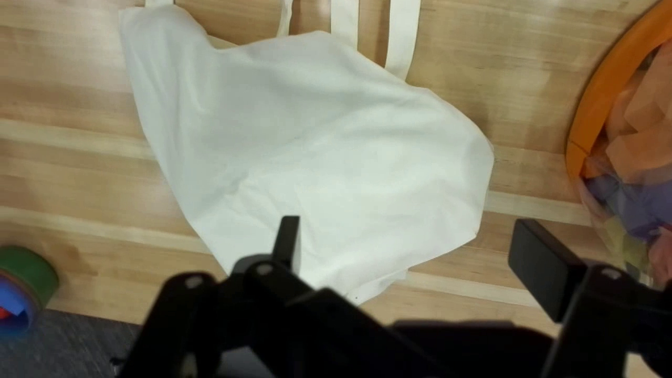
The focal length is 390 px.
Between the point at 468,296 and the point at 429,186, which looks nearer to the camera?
the point at 429,186

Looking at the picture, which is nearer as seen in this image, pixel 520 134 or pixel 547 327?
pixel 520 134

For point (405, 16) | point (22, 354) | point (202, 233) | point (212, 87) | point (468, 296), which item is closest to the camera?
point (212, 87)

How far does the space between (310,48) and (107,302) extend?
52.9 centimetres

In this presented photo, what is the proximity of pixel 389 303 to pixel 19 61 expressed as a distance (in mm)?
506

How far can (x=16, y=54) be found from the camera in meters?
0.395

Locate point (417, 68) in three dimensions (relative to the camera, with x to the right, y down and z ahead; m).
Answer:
(0.076, -0.113, 0.360)

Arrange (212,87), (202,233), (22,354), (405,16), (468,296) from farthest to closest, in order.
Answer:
1. (22,354)
2. (468,296)
3. (202,233)
4. (405,16)
5. (212,87)

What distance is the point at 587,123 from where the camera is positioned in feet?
1.131

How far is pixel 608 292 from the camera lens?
0.104 m

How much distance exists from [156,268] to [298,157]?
31.9 centimetres

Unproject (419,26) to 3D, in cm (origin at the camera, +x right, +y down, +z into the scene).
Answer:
(7.3, -14.4, 34.1)

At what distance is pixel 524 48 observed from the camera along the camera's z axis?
34.2 cm

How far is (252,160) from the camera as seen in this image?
0.344m

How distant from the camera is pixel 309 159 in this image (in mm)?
346

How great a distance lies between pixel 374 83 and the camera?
0.295 metres

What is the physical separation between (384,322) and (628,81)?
39.4cm

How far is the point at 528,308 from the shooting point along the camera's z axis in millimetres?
496

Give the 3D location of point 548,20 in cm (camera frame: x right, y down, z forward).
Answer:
(18.1, -14.4, 32.9)

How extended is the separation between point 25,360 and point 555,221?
324.7 cm

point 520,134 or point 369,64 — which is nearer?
point 369,64

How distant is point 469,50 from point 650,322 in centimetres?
29.0

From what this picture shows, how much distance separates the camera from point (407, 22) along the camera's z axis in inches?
13.25
